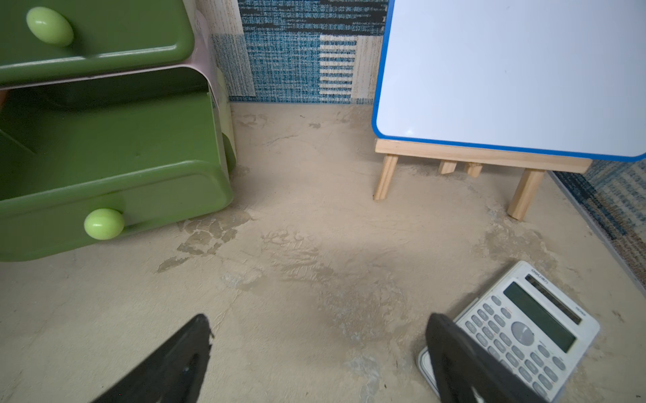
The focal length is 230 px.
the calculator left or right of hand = Right
